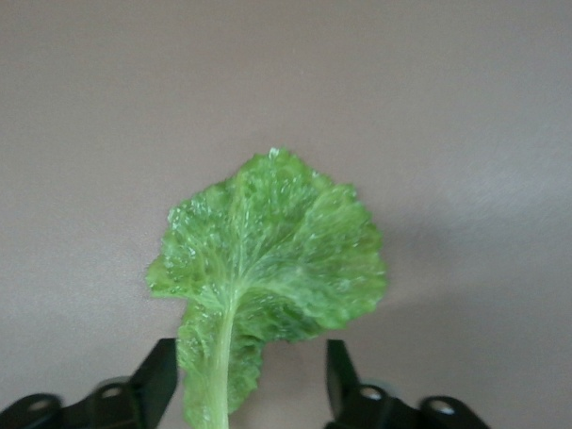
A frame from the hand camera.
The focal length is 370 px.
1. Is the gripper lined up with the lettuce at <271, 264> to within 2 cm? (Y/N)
N.
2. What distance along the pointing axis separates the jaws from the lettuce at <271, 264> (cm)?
4.2
